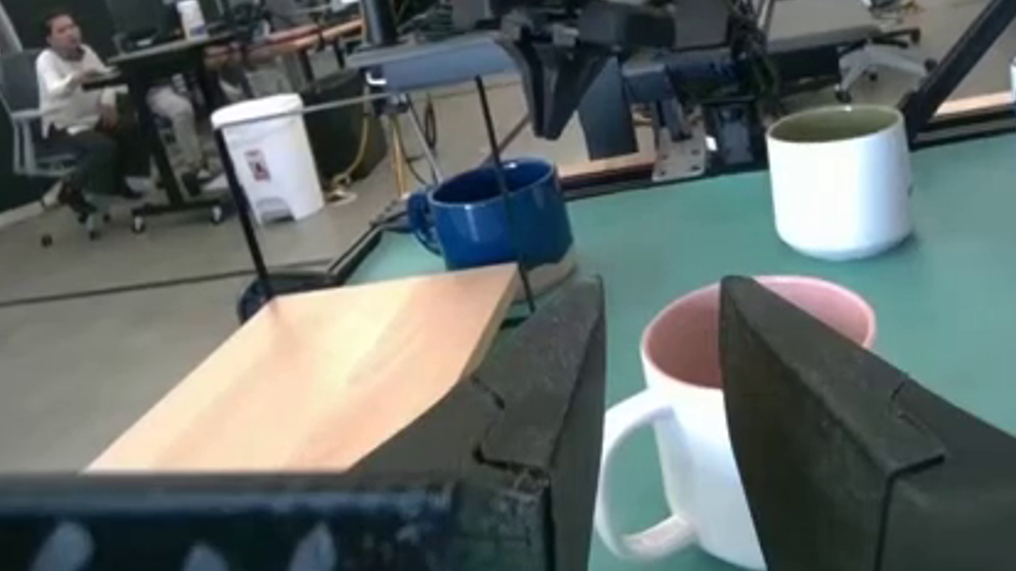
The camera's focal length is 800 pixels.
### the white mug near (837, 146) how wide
0.093m

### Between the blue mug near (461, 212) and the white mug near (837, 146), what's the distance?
0.274m

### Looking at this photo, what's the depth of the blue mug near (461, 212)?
0.597m

